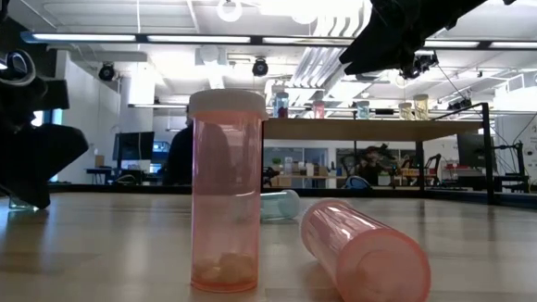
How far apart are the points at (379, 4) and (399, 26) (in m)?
0.11
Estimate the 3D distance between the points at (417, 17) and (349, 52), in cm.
9.4
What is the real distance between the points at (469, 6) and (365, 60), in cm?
13.5
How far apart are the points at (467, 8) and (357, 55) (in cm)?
13.9
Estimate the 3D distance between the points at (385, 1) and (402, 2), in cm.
11.8
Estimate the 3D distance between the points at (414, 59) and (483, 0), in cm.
10.3
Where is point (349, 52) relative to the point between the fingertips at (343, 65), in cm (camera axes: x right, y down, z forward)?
-0.2, -1.0, -3.0
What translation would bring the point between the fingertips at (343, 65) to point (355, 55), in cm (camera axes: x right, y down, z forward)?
0.4, -0.4, -3.5
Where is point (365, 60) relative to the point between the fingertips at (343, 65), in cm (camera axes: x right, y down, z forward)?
3.5, -1.0, 0.9
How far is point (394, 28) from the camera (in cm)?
37.3
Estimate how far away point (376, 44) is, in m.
0.40
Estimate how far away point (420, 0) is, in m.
0.33
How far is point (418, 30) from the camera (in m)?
0.39
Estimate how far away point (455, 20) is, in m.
0.40
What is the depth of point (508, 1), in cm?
38.0
